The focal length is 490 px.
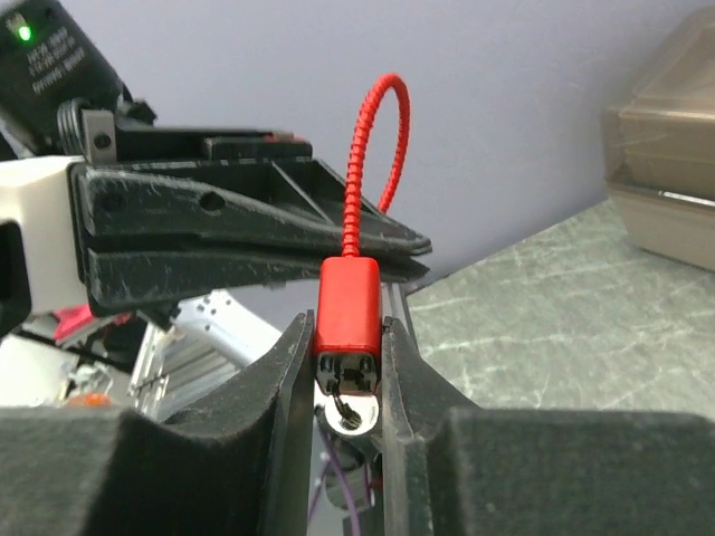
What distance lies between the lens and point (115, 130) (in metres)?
0.187

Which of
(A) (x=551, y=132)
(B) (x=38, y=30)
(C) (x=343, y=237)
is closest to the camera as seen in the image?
(C) (x=343, y=237)

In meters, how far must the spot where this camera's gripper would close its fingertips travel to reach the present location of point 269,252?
0.055

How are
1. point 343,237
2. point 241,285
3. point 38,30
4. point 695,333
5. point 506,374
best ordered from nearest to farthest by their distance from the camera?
point 343,237
point 241,285
point 38,30
point 695,333
point 506,374

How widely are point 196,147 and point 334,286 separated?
10.9 centimetres

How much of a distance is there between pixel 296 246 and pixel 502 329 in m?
0.503

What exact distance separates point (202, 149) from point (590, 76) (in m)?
0.579

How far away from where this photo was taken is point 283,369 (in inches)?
3.88

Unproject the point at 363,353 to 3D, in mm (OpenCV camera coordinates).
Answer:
(2, 22, 128)

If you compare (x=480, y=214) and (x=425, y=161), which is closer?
(x=425, y=161)

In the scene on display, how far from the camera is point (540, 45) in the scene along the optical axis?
58.4cm

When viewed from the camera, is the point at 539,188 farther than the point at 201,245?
Yes

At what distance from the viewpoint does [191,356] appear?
97.1 centimetres

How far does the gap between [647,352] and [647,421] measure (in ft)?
1.853

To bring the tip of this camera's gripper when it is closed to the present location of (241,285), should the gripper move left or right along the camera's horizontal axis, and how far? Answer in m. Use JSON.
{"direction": "left", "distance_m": 0.044}

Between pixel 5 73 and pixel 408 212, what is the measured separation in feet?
1.813

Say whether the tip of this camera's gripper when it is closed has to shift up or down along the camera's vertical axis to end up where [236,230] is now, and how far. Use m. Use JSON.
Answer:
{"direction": "up", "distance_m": 0.032}

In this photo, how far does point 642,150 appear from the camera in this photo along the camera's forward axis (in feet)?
1.623

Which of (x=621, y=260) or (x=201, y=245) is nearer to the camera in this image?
(x=201, y=245)

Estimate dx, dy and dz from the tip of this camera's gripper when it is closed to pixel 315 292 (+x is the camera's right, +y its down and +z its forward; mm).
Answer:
(-67, 22, 655)

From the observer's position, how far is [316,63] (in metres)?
0.581

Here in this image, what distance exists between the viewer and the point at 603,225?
659 mm

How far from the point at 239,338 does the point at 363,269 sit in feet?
1.272

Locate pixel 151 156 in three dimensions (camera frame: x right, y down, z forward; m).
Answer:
(-0.084, -0.046, 0.200)

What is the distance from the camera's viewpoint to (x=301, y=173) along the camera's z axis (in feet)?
0.726

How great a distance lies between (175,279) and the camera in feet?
0.611

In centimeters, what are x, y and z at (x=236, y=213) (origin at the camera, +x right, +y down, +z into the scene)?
(-4.4, -2.0, 17.9)
